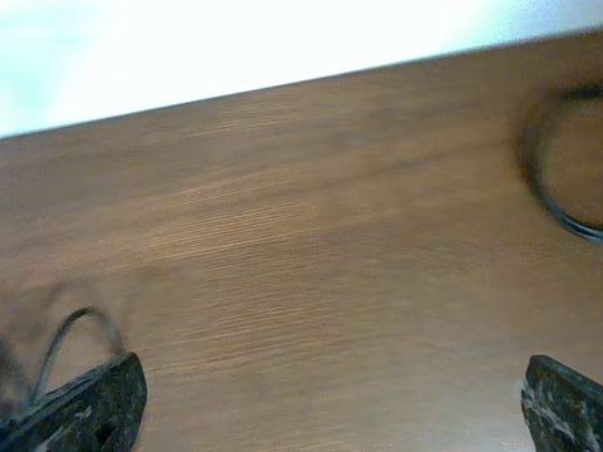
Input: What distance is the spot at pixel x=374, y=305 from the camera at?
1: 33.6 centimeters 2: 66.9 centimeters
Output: 1
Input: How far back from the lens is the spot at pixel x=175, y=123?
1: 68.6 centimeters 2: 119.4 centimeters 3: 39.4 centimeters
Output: 3
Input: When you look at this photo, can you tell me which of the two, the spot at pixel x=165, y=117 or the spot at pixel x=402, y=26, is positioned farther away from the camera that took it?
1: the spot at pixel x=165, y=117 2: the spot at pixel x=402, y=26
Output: 1
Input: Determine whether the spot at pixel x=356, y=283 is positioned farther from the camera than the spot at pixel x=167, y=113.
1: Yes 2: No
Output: 2
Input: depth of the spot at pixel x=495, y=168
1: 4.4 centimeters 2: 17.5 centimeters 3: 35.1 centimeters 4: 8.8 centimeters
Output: 3
